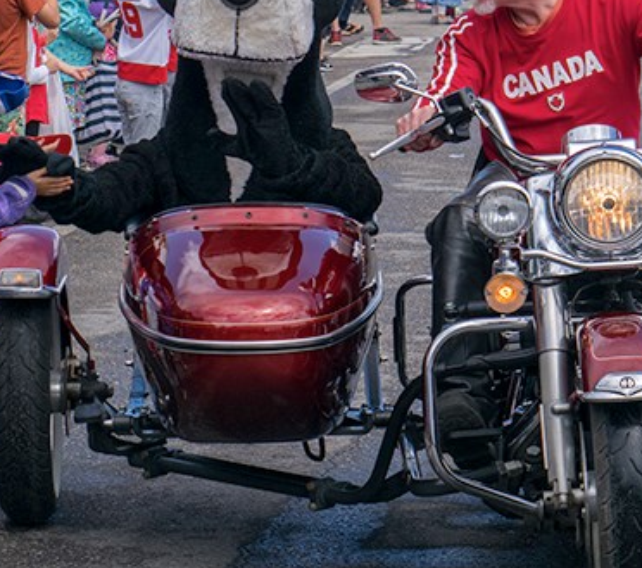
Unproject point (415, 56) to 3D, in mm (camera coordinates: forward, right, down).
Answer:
(20650, 800, -1938)

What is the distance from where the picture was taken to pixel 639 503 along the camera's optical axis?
5.24 m

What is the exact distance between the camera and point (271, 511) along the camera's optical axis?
692 centimetres

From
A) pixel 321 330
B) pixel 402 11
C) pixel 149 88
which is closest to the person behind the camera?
pixel 321 330

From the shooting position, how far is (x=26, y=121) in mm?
11265

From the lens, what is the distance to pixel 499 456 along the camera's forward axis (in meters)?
5.94

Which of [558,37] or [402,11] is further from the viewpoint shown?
[402,11]

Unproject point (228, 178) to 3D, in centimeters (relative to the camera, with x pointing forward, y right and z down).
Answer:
(686, -26, -30)

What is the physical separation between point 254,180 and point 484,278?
2.38 ft

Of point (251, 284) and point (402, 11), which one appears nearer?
point (251, 284)

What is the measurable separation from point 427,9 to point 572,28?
1980cm

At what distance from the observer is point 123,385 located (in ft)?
27.7

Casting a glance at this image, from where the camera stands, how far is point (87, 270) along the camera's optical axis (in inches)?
429

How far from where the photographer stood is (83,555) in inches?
255

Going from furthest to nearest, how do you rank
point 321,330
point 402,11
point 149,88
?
point 402,11 → point 149,88 → point 321,330

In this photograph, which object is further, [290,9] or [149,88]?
[149,88]

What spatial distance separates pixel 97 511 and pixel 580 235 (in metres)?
2.01

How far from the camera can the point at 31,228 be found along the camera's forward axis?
22.3 feet

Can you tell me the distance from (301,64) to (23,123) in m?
4.25

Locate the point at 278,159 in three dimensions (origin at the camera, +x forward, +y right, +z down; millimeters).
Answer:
(6353, -111, -326)

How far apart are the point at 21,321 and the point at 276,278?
2.73 feet

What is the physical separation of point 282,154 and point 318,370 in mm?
649

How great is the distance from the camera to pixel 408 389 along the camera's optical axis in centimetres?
611
